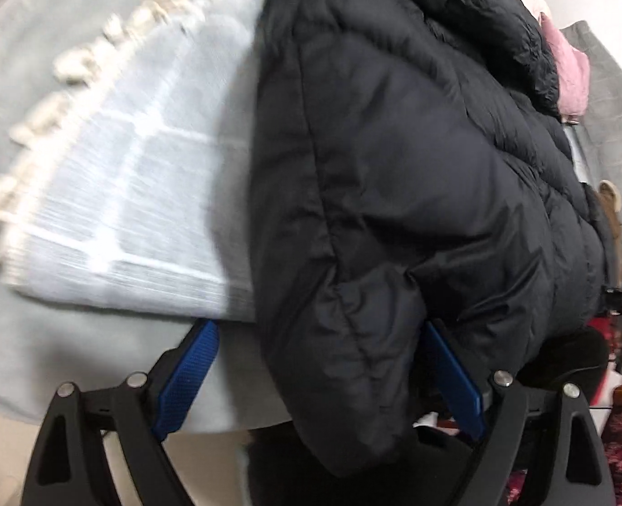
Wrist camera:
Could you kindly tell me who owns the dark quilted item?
Sorry, the photo can't show that.
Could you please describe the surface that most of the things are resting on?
They are resting on a surface covered with plain grey fabric.
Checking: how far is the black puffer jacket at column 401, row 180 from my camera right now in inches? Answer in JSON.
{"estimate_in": 3.7}
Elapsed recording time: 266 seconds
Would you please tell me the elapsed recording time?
The elapsed recording time is 266 seconds.
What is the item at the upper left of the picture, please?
It is a folded pale grey cloth with white check lines and a cream tasselled edge.
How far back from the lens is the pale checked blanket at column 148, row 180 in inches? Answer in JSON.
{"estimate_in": 4.0}
